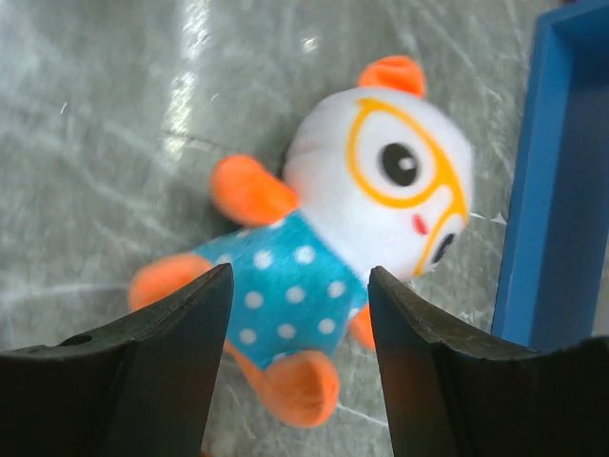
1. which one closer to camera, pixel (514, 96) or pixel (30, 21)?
Pixel (30, 21)
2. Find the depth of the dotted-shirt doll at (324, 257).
0.169 meters
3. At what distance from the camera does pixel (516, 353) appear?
0.063 meters
